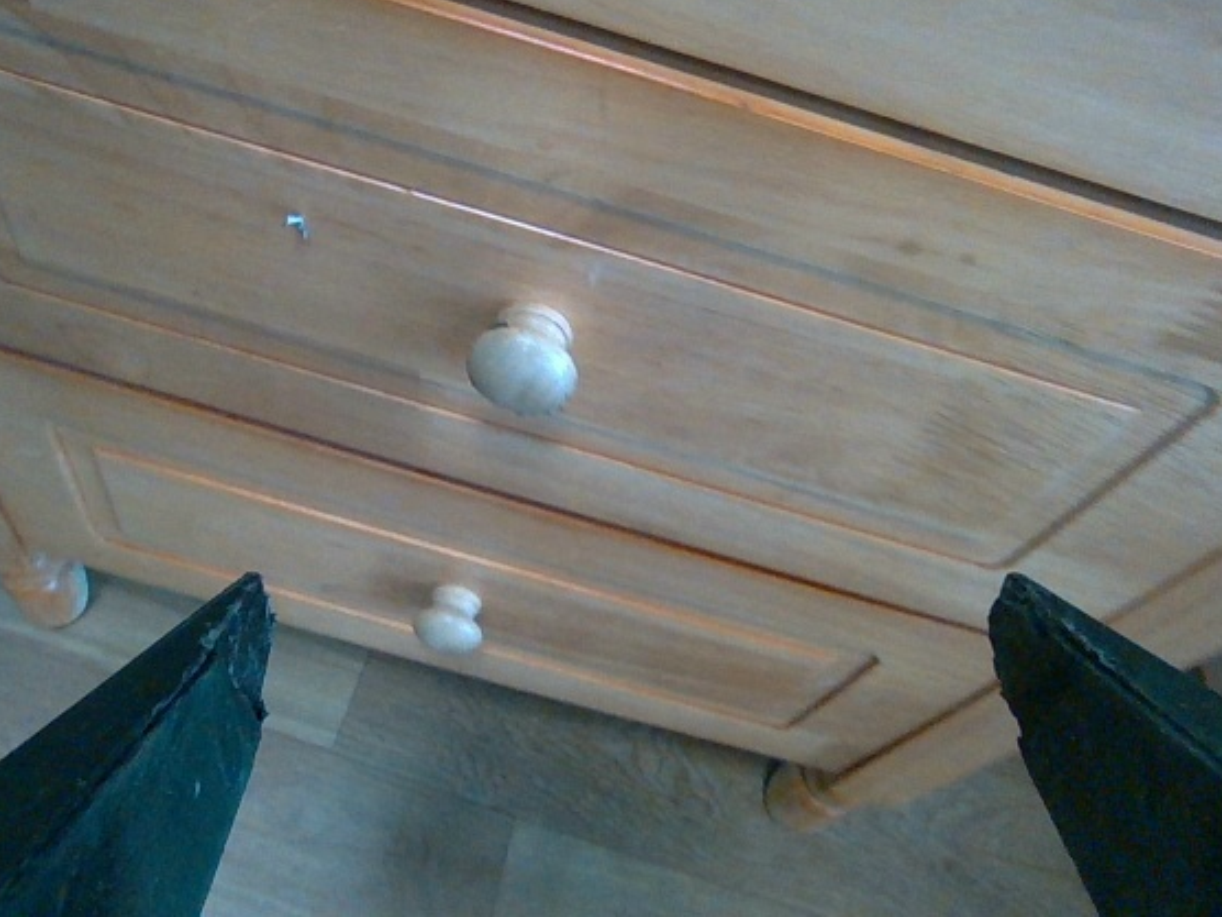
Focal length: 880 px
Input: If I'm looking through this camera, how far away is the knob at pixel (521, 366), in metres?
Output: 0.194m
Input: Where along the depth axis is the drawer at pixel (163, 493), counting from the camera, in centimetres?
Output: 31.1cm
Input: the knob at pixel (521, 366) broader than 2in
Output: no
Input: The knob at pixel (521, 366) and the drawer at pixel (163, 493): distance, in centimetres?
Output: 18.1cm
